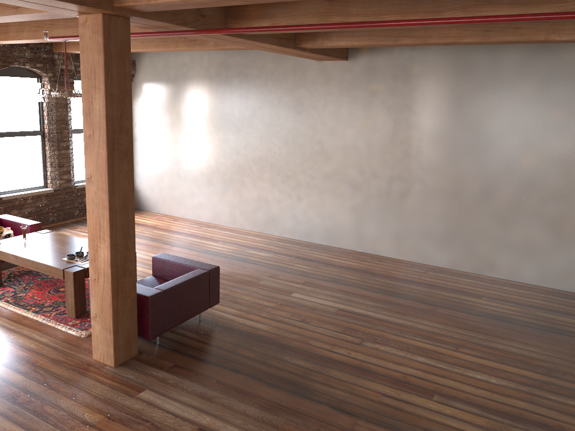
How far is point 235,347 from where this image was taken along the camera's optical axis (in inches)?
196

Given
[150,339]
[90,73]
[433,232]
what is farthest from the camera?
[433,232]

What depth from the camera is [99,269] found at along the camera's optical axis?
4.42 metres

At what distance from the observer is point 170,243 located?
330 inches

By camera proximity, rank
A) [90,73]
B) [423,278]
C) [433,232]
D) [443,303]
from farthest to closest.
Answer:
[433,232]
[423,278]
[443,303]
[90,73]

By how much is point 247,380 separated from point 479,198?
14.7 ft

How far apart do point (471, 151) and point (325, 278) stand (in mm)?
2782

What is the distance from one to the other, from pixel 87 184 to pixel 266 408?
2.42 m

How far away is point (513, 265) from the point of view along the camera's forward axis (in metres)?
7.10

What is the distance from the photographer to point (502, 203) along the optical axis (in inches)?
278

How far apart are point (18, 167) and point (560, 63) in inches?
339

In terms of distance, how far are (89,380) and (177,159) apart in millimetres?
6133

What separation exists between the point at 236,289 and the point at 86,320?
185 cm

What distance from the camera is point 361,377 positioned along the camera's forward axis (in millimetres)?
4503

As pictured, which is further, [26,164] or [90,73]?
[26,164]

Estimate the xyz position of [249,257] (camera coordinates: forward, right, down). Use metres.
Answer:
(7.78, -0.59, 1.01)

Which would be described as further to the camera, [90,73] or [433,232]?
[433,232]

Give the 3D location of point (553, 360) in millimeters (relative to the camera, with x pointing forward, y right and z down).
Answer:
(4937, 2639, 1663)

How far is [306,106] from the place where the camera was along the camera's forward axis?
27.5ft

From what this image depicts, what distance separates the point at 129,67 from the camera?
4.25 meters

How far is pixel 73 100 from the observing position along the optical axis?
254 inches

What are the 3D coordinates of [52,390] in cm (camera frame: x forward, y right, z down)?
(416, -196, 165)

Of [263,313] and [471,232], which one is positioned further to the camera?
[471,232]
